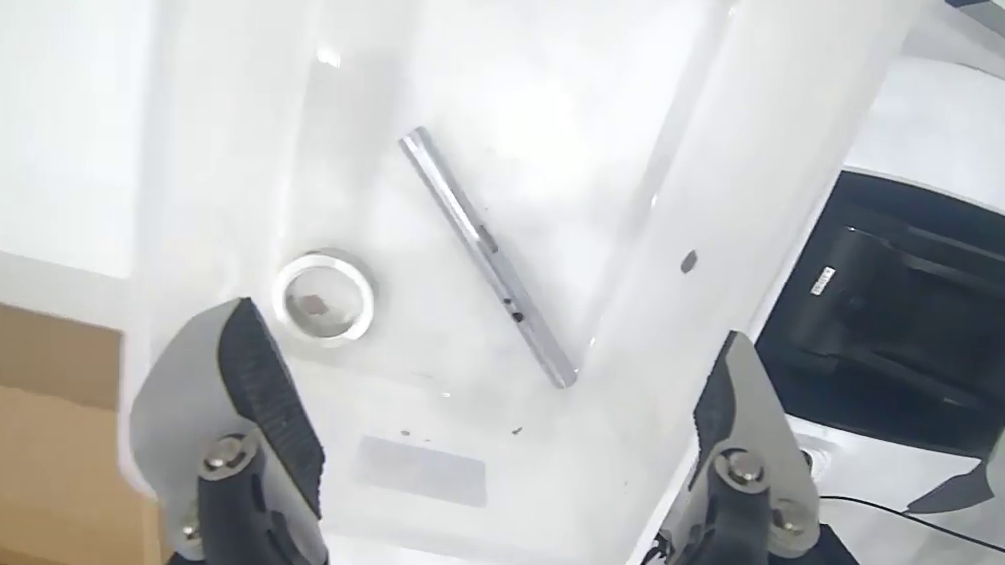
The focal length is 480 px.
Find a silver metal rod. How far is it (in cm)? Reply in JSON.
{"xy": [417, 146], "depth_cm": 21.6}
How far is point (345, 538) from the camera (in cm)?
32.0
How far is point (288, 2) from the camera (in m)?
0.194
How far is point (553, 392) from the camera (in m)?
0.271
